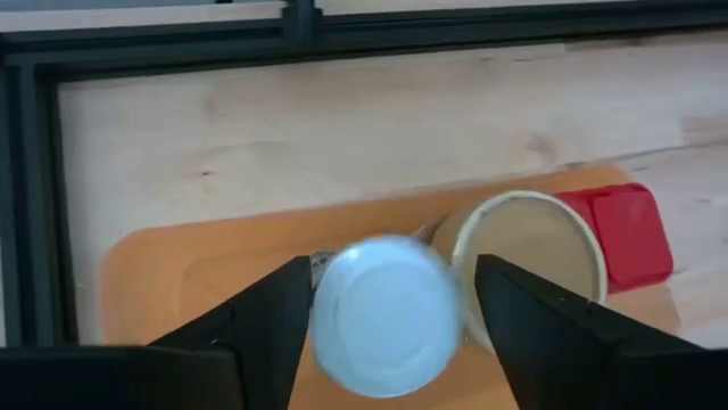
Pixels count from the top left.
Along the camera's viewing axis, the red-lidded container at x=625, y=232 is 6.4 inches out.
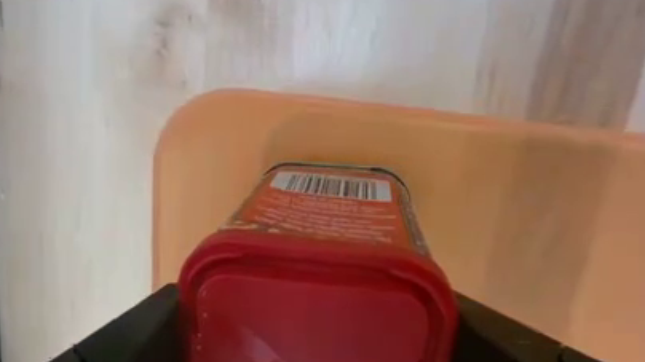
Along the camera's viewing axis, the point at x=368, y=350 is 3.2 inches out.
